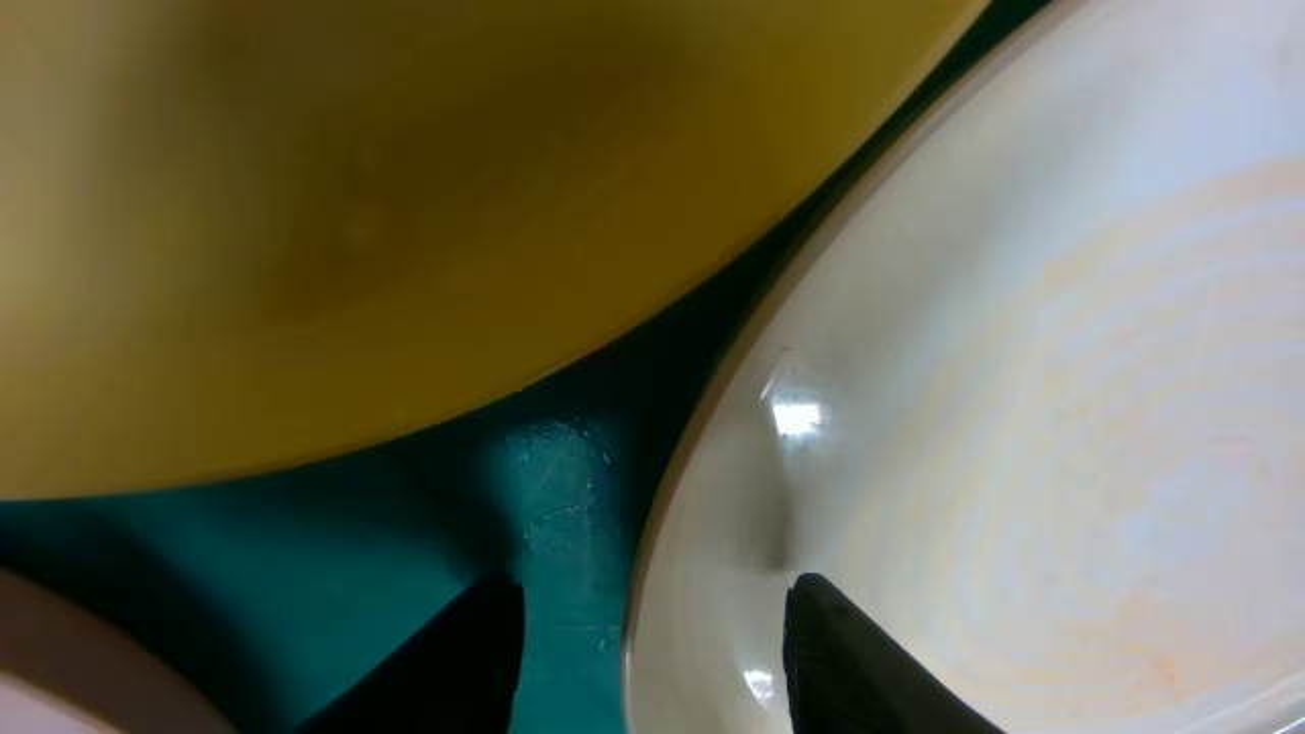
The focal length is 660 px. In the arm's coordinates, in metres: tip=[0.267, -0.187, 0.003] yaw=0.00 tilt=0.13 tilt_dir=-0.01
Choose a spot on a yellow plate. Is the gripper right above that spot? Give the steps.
Yellow plate: at (355, 200)
Going straight down, the gripper lands at: (647, 591)
Offset right in the image ≈ -0.031 m
Offset up in the image ≈ 0.057 m
Image right, in the arm's axes = (cos(yaw), sin(yaw)) = (cos(0.00), sin(0.00)) = (1.000, 0.000)
Image up, in the arm's axes = (-sin(yaw), cos(yaw)) = (0.000, 1.000)
Move = offset right * image right + offset up * image up = -0.031 * (1.000, 0.000) + 0.057 * (0.000, 1.000) = (-0.031, 0.057) m
Target = tip + move = (0.267, -0.187) + (-0.031, 0.057) = (0.236, -0.130) m
Length of the move = sqrt((-0.031)^2 + 0.057^2) = 0.065 m
Lined up (within 0.02 m)? 0.065 >= 0.02, so no
